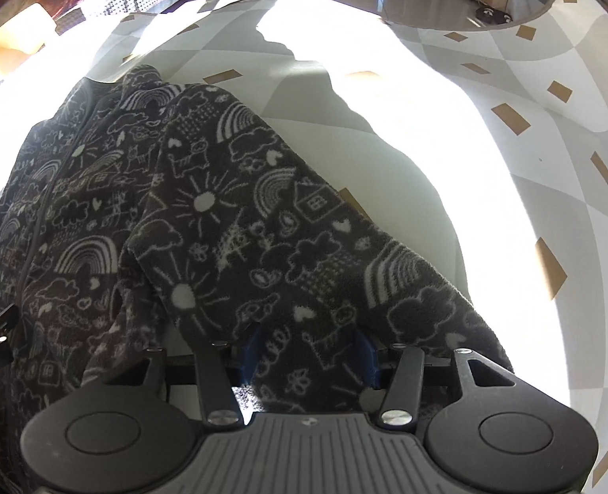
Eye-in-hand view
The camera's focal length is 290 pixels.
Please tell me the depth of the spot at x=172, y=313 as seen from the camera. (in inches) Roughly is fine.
6 in.
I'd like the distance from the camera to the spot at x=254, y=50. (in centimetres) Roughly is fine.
35 cm.
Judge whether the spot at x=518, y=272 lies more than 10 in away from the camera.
Nope.
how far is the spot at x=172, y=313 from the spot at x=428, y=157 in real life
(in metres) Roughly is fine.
0.22 m.
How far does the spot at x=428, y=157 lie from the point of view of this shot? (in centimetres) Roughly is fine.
22 cm.
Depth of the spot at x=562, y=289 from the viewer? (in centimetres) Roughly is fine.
16 cm.
